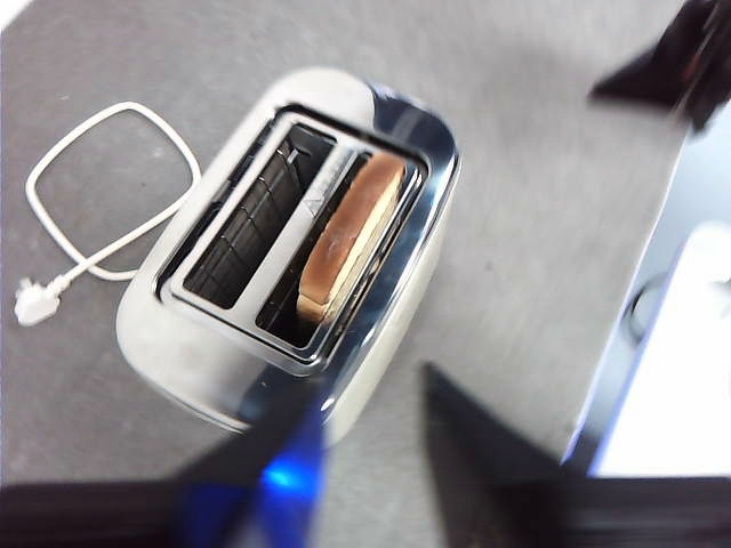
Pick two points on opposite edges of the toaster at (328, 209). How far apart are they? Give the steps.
Physical size ≈ 25.7 cm
Endpoints: (203, 416), (399, 94)
Size in pixels = sqrt((399 - 203)^2 + (416 - 94)^2) = 377 px
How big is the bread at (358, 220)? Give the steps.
Physical size ≈ 11.9 cm
Endpoints: (305, 317), (394, 155)
Size in pixels = sqrt((394 - 305)^2 + (317 - 155)^2) = 185 px
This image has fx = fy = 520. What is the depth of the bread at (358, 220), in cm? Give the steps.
Distance from the camera = focal length * physical size / size in pixels = 520 * 11.9 / 185 = 33.4 cm
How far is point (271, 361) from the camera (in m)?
0.312
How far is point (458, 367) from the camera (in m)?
0.487
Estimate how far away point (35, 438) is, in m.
0.475
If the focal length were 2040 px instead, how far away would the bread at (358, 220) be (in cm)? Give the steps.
Distance from the camera = focal length * physical size / size in pixels = 2040 * 11.9 / 185 = 131.2 cm
